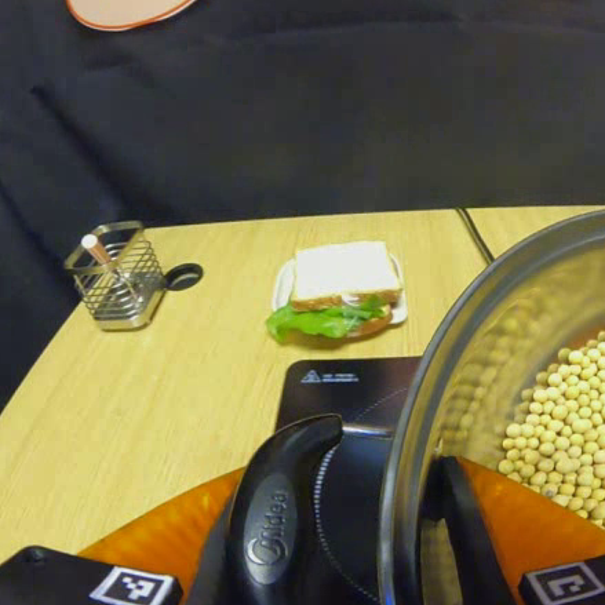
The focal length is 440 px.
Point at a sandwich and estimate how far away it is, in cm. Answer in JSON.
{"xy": [345, 296], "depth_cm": 39.7}
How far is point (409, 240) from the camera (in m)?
0.56
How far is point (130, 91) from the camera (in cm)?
53.4
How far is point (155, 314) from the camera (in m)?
0.44
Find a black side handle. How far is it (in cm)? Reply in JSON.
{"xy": [270, 528], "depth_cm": 8.9}
